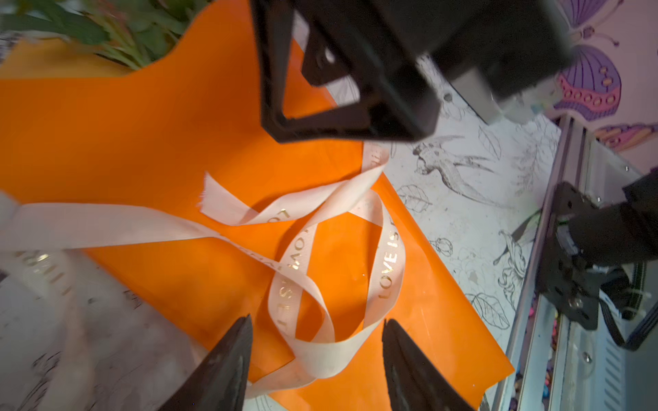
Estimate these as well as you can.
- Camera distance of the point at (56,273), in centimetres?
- 15.9 cm
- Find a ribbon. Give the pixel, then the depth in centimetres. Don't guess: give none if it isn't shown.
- (388,270), 18.0 cm
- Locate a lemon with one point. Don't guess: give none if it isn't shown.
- none
